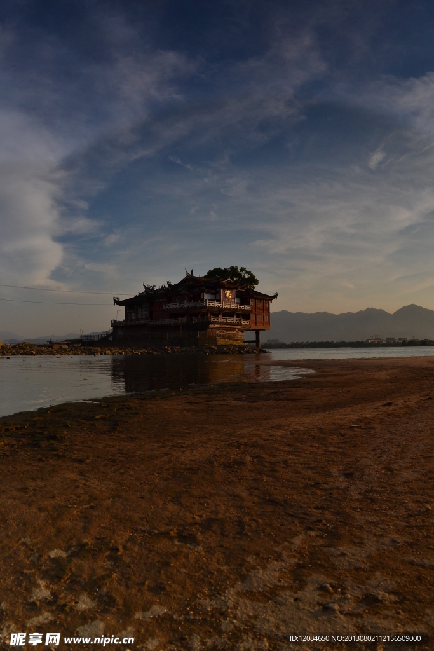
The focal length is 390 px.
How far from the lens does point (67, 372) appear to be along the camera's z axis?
929 inches

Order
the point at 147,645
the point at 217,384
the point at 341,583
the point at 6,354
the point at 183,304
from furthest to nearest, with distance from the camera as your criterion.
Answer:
the point at 183,304 > the point at 6,354 > the point at 217,384 > the point at 341,583 > the point at 147,645

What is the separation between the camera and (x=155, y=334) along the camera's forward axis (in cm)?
6125

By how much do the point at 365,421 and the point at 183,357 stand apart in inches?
1374

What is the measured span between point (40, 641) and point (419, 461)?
509cm

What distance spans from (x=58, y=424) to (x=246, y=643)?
7315 mm

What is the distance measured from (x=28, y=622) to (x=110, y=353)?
2069 inches

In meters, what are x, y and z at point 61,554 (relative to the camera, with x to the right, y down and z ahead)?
(-1.34, 1.98, 3.34)

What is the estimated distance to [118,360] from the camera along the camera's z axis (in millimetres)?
36719

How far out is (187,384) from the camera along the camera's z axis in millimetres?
16641

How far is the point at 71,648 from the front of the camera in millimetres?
2344

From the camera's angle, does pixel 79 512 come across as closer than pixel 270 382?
Yes

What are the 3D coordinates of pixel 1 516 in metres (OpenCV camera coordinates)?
(-2.23, 1.98, 4.00)

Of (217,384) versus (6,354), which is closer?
(217,384)

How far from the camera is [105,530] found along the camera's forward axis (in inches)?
147

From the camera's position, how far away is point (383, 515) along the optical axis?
3.93 m

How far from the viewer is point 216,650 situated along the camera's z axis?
2273 mm

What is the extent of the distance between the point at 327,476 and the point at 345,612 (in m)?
2.60

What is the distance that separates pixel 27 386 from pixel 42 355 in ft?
118

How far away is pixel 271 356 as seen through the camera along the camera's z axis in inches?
1919

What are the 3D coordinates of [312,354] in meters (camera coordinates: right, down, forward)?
(14.56, 4.39, 58.53)

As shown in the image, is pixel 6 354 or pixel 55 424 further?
pixel 6 354

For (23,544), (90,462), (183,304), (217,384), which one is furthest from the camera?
(183,304)
